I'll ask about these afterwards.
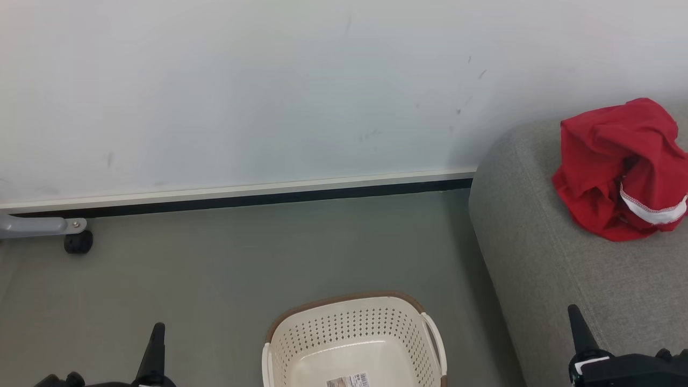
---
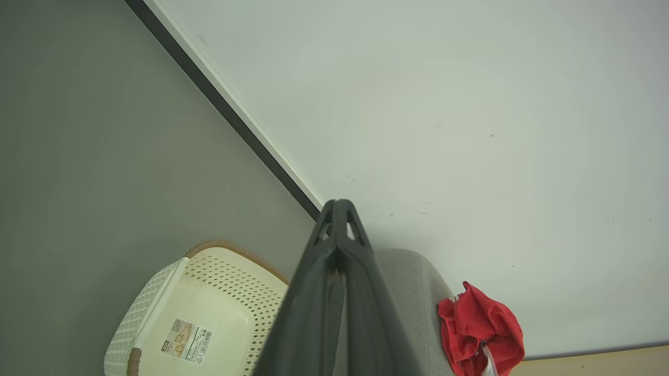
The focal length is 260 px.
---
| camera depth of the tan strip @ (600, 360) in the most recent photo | 108.0 cm. |
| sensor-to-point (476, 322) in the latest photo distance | 56.1 cm. |
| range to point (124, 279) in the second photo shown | 38.7 cm. |
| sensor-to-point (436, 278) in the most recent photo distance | 71.2 cm. |
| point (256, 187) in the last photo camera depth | 70.1 cm. |
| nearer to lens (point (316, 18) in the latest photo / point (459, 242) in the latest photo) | Point (316, 18) in the latest photo. |
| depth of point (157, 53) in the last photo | 55.0 cm. |
